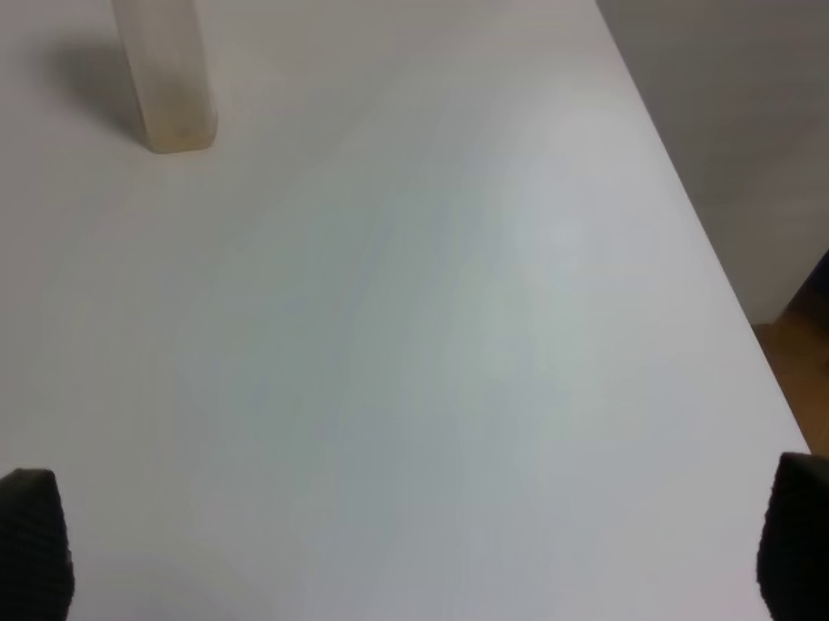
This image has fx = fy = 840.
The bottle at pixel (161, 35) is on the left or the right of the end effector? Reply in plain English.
To center on the bottle at pixel (161, 35), the arm must translate left.
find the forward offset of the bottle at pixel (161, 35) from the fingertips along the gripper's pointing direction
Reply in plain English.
Along the tool axis, the bottle at pixel (161, 35) sits beyond the tool tip by 37.4 centimeters.
